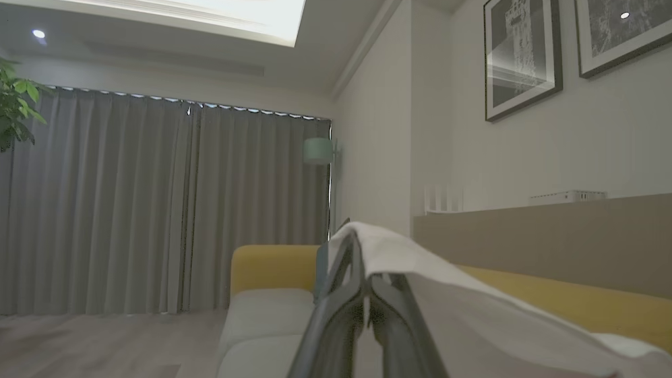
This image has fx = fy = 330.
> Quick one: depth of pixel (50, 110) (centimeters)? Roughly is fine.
316 cm
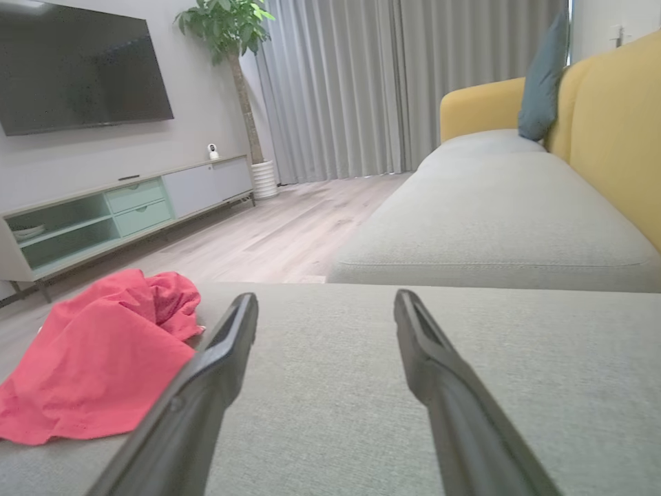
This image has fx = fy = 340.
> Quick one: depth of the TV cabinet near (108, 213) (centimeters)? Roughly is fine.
205 cm
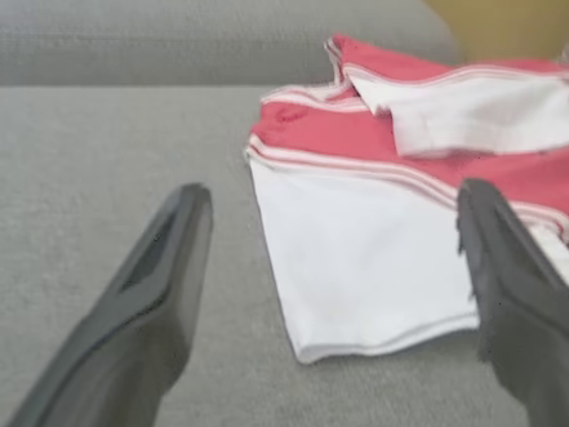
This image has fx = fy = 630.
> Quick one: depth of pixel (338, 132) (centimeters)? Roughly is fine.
34 cm
